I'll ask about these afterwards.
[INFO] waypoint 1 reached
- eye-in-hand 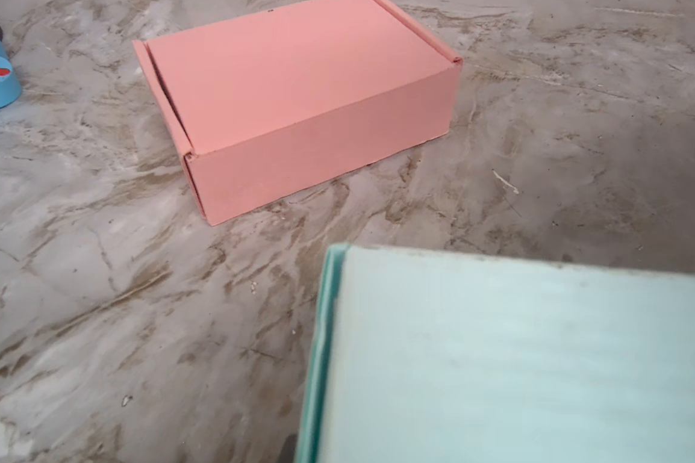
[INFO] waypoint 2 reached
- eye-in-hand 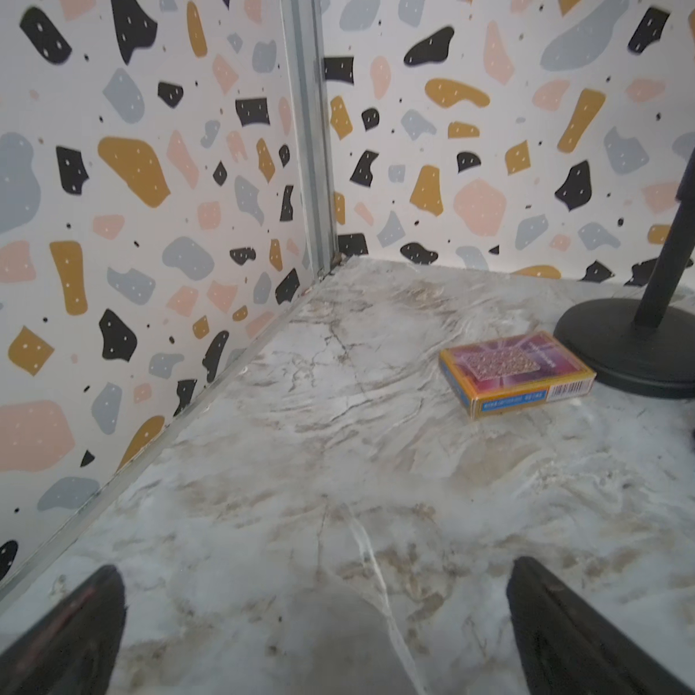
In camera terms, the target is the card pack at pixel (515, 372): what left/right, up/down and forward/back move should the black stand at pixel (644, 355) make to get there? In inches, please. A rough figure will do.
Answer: left 4 in / down 0 in / forward 0 in
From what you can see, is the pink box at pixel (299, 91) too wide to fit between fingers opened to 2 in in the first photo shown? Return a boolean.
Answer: true
